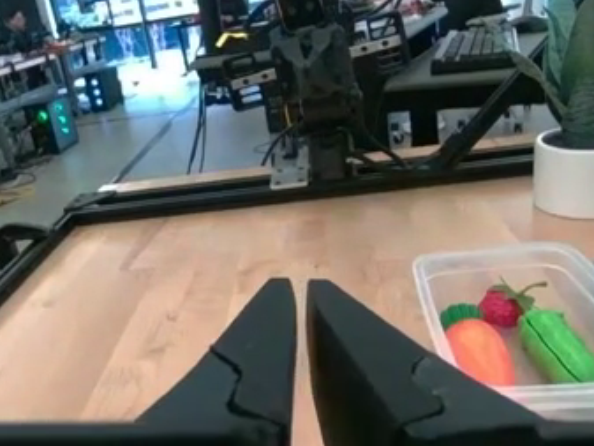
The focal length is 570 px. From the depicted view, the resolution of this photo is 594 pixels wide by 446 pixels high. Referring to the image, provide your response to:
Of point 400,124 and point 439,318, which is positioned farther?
point 400,124

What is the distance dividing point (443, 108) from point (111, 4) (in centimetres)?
455.6

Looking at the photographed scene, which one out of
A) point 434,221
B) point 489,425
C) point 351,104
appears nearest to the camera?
point 489,425

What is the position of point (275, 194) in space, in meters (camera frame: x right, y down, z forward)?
(-0.030, -0.038, 0.759)

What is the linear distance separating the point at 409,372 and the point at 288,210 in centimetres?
66.3

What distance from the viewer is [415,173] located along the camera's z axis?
748 mm

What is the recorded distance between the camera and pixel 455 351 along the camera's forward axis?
0.372 m

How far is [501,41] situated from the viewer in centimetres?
114.3

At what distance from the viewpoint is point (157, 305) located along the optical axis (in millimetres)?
548

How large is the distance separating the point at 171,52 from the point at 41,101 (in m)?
1.195

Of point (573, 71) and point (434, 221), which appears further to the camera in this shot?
point (434, 221)

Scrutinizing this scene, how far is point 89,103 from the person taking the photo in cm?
531.1

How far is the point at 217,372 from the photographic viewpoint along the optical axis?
0.069 meters

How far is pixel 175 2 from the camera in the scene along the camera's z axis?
4775mm

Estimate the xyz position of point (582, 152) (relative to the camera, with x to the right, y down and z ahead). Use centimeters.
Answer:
(28.2, -7.0, 58.8)

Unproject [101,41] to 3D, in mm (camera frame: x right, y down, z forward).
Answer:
(-1731, -1604, 4873)

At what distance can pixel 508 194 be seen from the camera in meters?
0.694

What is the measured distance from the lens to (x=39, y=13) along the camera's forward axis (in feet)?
15.588

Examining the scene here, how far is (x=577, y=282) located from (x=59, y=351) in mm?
421

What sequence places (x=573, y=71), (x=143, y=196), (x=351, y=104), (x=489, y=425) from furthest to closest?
(x=143, y=196) > (x=351, y=104) > (x=573, y=71) > (x=489, y=425)

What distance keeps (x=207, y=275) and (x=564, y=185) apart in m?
0.383

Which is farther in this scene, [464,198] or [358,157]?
[358,157]

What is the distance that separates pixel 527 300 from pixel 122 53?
5.151 metres
